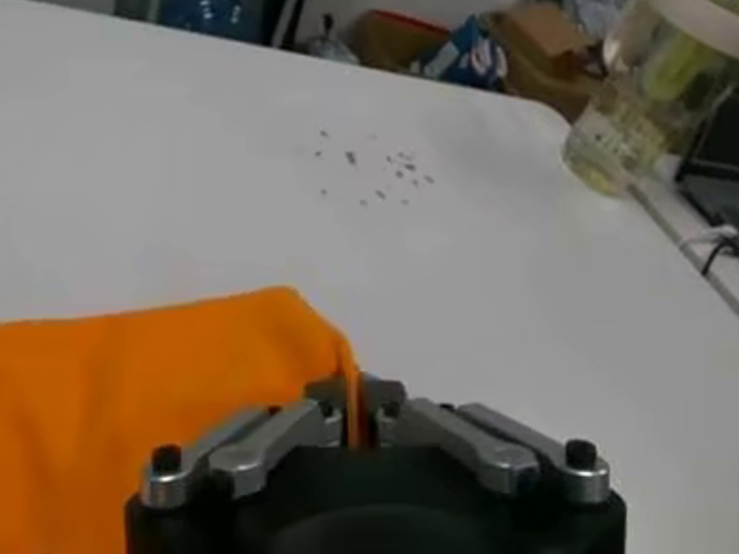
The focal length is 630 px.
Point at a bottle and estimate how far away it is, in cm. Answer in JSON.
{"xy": [696, 31], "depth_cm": 51.0}
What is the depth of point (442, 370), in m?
0.36
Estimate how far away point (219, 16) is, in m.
1.63
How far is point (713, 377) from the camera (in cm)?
46.5
